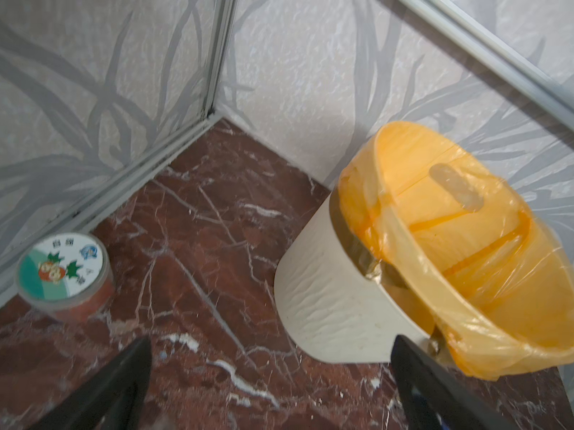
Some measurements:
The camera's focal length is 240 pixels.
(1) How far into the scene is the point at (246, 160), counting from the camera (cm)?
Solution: 59.2 cm.
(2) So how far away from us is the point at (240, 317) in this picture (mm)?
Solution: 399 mm.
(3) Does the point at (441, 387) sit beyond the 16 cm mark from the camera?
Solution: Nope.
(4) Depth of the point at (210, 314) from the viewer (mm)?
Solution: 380 mm.
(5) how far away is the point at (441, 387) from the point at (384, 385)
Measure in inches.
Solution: 18.6 in.
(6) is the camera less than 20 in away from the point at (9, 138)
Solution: Yep.
